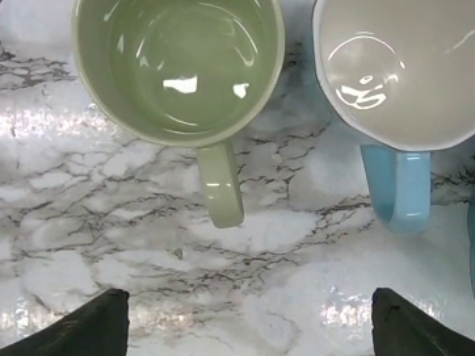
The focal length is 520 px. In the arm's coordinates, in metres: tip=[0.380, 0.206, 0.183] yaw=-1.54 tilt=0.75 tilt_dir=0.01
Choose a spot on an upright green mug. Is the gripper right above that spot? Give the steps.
Upright green mug: pixel (177, 34)
Going straight down, the gripper lands at: (254, 232)
Gap right in the image ≈ -0.042 m
Gap up in the image ≈ 0.113 m
Image right, in the arm's axes = (cos(yaw), sin(yaw)) = (cos(-1.54), sin(-1.54)) = (0.031, -1.000)
Image up, in the arm's axes = (-sin(yaw), cos(yaw)) = (1.000, 0.031)
Move = gap right × image right + gap up × image up = -0.042 × (0.031, -1.000) + 0.113 × (1.000, 0.031) = (0.112, 0.046) m
Target = tip + move = (0.380, 0.206) + (0.112, 0.046) = (0.492, 0.252) m
Length of the move = √(0.112² + 0.046²) = 0.121 m
Lined up (within 0.02 m)? 0.121 ≥ 0.02, so no
